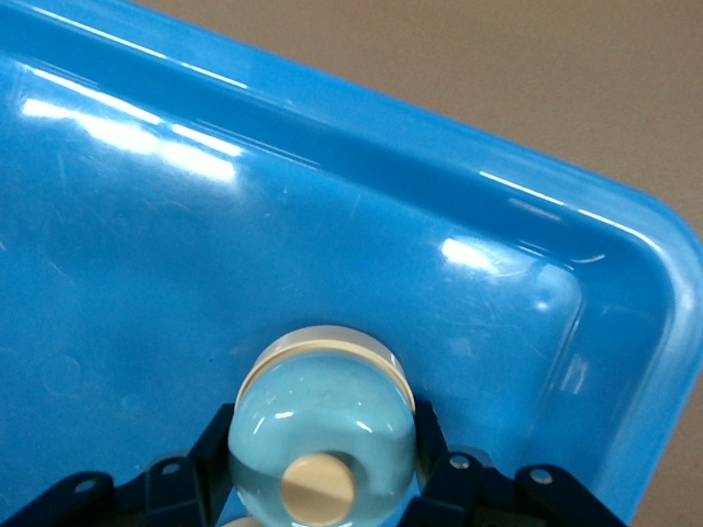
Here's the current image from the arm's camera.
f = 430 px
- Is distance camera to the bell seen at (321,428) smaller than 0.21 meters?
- yes
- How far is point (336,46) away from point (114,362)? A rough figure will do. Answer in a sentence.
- Point (336,46) and point (114,362) sit about 0.14 meters from each other.
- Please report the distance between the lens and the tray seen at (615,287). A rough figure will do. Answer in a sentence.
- The tray seen at (615,287) appears at a camera distance of 0.14 meters.
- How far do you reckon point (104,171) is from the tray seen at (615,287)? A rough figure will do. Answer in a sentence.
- From point (104,171) to the tray seen at (615,287) it is 0.18 meters.
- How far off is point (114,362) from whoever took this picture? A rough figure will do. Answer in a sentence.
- The camera sees point (114,362) at a depth of 0.16 meters.
